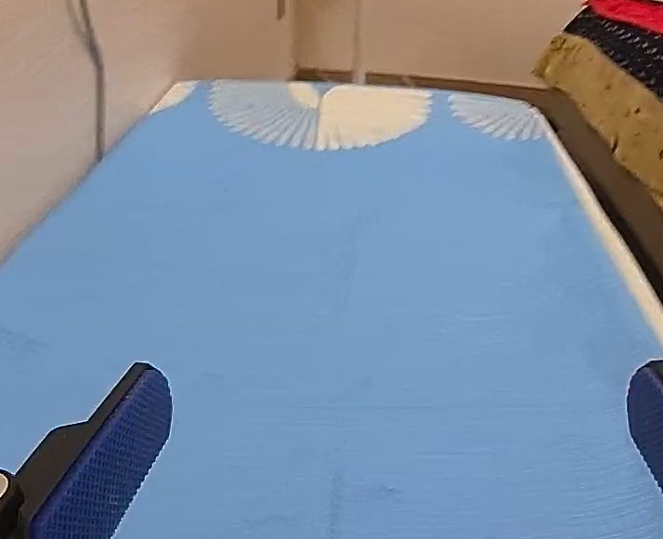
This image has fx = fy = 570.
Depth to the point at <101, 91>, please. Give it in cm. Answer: approximately 51.6 centimeters
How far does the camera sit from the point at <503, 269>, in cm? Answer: approximately 39.8 centimeters
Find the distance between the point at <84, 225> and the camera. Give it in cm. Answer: approximately 42.6 centimeters
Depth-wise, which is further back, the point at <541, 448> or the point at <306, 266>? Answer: the point at <306, 266>
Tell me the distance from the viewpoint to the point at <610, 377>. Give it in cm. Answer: approximately 29.8 centimeters
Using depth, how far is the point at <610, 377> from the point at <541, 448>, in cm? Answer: approximately 6.9 centimeters
